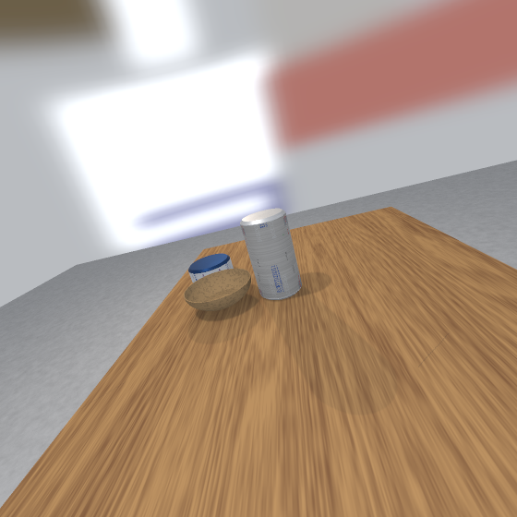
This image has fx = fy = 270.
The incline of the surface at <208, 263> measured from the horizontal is 1°.
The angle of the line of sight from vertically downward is 70°.
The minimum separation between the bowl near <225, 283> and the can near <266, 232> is 0.7 cm.
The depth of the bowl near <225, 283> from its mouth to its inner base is 2.8 cm.
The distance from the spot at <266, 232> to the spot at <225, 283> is 15.2 cm.
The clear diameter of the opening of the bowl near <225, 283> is 10.5 cm.
